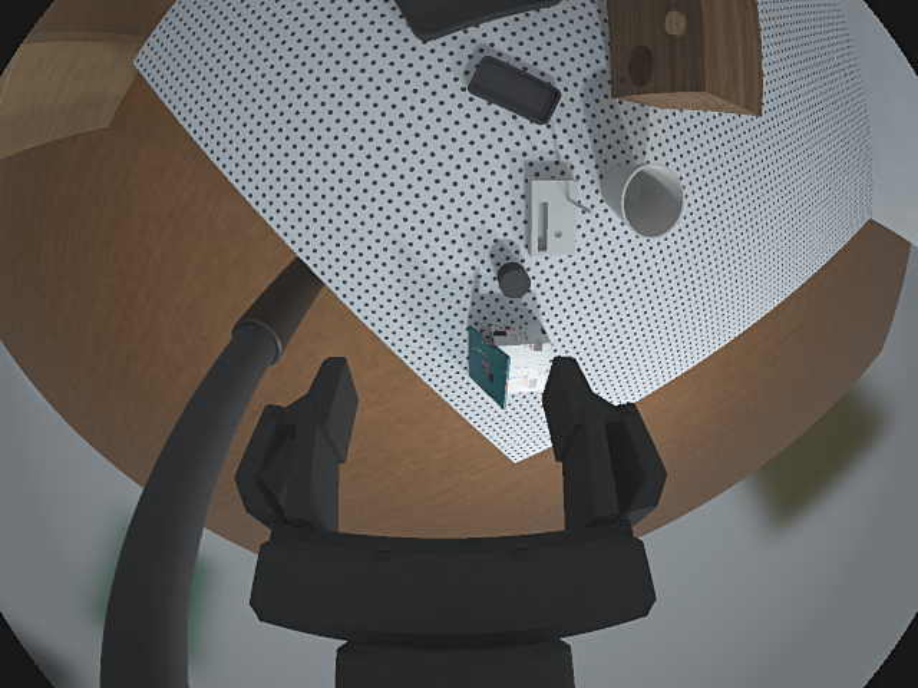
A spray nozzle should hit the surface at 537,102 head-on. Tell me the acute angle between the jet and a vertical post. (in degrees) around 0 degrees
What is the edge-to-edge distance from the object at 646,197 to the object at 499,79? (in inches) around 3.8 inches
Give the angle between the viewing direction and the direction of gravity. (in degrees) around 36 degrees
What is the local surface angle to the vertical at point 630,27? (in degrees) around 0 degrees
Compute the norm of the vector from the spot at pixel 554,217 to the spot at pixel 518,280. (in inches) around 3.5 inches
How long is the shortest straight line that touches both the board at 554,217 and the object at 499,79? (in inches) around 2.6 inches
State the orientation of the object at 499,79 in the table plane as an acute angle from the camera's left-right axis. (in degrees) around 23 degrees
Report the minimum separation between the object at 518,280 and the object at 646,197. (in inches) around 5.2 inches
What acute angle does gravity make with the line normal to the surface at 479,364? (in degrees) around 61 degrees
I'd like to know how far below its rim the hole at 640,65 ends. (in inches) around 0.8 inches
